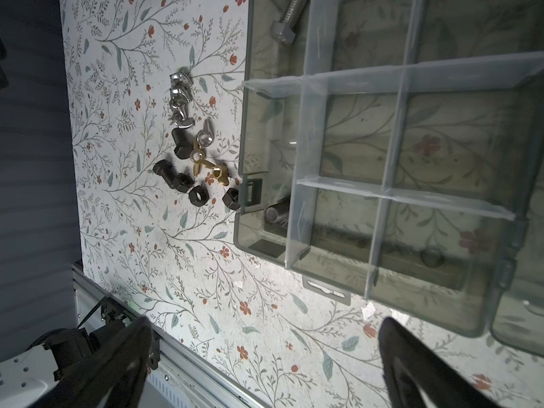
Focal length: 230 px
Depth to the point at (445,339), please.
19.4 centimetres
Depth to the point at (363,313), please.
22.6 centimetres
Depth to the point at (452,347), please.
19.3 centimetres
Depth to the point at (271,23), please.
20.6 centimetres
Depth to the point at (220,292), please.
32.8 centimetres
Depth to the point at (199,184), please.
32.3 centimetres
